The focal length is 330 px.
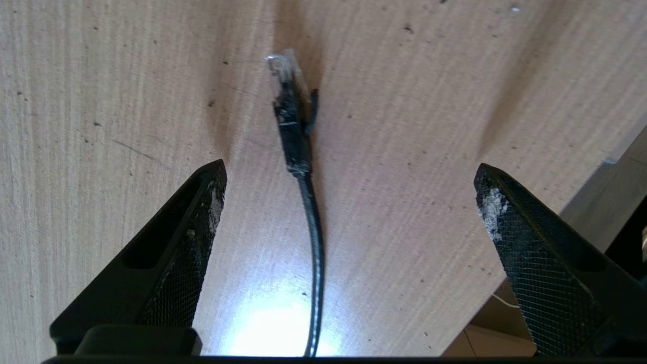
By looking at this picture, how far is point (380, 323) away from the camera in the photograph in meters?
0.181

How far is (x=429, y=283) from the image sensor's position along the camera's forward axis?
0.542ft

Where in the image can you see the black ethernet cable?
(294, 137)

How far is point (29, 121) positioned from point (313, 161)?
0.100m

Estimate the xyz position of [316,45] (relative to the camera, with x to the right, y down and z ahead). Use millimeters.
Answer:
(-2, -44, 103)

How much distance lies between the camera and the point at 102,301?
6.3 centimetres

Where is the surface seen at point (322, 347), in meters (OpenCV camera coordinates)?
(-0.001, 0.093, 0.191)

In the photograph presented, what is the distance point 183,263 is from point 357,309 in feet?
0.381

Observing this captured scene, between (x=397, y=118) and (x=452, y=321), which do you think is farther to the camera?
(x=452, y=321)

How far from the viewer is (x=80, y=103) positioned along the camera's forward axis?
11.2cm

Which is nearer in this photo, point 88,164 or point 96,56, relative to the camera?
point 96,56

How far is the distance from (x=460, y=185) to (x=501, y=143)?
2.2 cm

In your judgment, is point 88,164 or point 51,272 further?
point 51,272

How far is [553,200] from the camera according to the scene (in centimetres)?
13.9

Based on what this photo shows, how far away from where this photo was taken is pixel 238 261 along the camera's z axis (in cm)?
15.3

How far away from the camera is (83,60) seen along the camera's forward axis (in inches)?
4.10

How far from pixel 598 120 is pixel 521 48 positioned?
45mm

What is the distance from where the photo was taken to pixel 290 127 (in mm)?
114
